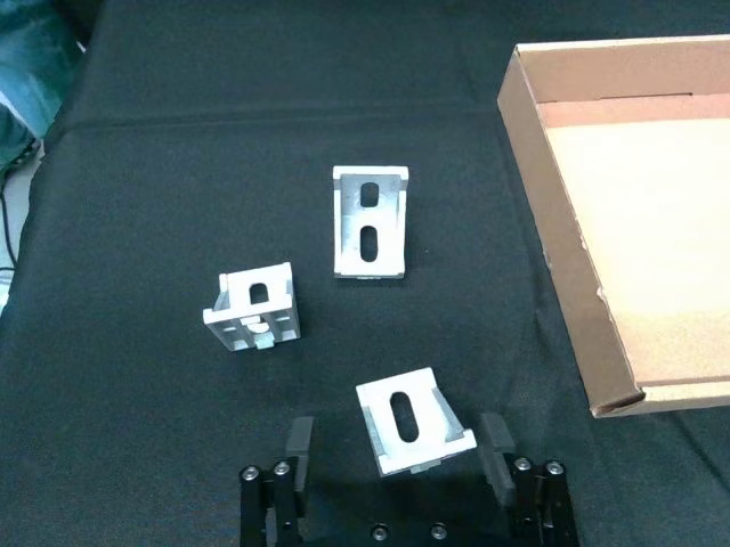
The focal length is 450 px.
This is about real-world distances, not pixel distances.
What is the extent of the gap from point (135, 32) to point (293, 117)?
0.137 metres

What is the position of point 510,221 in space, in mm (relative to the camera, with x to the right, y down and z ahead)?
(81, -29, 248)

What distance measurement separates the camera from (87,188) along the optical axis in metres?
0.250

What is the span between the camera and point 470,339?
21.9cm

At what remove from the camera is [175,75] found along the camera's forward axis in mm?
289

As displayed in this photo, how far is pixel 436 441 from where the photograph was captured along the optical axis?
17.7 centimetres

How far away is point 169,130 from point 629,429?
29.3cm

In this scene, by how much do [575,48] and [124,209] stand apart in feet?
0.881

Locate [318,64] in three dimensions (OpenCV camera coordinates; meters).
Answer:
(-0.030, -0.140, 0.298)

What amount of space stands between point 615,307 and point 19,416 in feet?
0.942

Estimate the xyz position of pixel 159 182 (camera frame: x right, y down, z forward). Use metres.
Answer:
(-0.116, -0.052, 0.252)

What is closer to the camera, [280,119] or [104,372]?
[104,372]

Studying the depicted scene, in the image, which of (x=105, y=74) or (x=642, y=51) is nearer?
(x=642, y=51)

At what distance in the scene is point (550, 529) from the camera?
12.0cm

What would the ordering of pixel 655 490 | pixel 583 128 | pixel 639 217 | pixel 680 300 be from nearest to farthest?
pixel 655 490
pixel 680 300
pixel 639 217
pixel 583 128

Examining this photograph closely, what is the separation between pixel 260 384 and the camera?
0.206 metres

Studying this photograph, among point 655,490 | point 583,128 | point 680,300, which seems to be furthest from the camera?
point 583,128

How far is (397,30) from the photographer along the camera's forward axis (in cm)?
31.5

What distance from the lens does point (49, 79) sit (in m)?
0.763

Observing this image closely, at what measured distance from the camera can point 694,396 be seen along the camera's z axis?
16.8cm

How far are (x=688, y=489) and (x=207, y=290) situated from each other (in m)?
0.237

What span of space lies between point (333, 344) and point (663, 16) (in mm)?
349

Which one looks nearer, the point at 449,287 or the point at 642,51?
the point at 449,287
